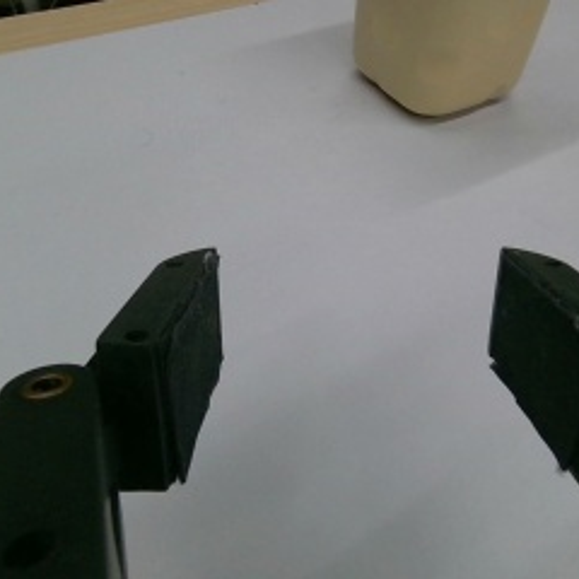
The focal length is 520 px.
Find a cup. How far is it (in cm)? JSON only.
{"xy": [449, 49], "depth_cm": 25.9}
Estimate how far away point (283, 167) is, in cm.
25.9
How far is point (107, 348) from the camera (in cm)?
7.3
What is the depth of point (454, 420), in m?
0.177
